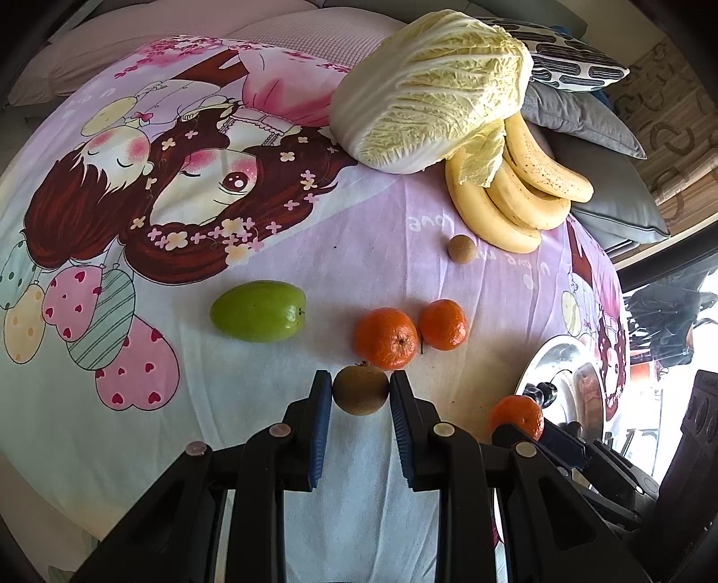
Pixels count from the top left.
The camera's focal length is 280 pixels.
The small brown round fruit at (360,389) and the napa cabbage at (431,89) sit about seventeen centimetres from each other.
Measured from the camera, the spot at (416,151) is eighteen centimetres away.
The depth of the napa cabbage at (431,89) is twelve centimetres.
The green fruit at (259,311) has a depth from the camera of fourteen centimetres.
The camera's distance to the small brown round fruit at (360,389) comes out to twelve centimetres.
